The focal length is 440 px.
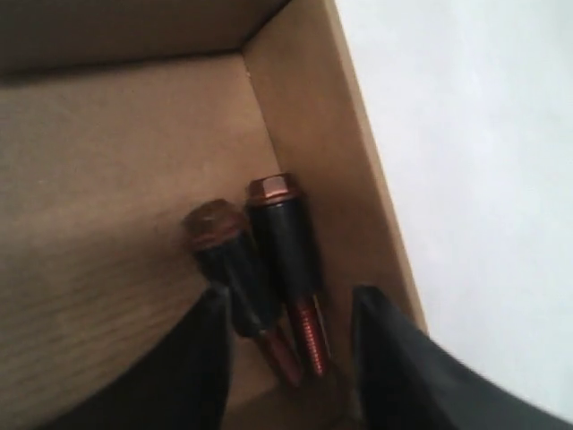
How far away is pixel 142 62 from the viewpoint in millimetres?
151

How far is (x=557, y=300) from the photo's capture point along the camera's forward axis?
0.817ft

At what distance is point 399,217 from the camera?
20.0 centimetres

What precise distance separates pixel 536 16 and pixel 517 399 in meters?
0.269

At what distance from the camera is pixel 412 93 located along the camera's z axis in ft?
0.694

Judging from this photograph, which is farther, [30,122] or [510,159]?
[510,159]

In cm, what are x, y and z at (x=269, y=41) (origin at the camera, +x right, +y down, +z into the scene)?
(-0.6, -5.1, 14.6)

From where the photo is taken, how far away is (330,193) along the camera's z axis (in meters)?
0.141

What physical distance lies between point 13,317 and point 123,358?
0.034 metres

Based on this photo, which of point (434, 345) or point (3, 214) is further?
point (3, 214)

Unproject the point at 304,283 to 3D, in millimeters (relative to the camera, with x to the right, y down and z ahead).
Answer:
(6, 31, 155)

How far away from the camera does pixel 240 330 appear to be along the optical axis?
0.142 m

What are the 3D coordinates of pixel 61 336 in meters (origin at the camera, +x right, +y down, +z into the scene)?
(-0.067, 0.042, 0.132)

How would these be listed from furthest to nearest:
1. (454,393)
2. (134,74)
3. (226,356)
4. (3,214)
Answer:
1. (134,74)
2. (3,214)
3. (226,356)
4. (454,393)

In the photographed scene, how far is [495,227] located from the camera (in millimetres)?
231

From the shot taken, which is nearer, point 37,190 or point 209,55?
point 37,190

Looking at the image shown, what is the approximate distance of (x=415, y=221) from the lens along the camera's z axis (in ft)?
0.672

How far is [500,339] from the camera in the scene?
0.224 m

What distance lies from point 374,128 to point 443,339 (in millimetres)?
102

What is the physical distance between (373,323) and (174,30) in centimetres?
9.9

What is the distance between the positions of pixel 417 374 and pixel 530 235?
202 millimetres

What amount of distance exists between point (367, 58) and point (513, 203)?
11.5 centimetres

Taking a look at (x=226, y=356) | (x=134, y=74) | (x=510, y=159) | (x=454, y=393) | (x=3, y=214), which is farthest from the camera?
(x=510, y=159)
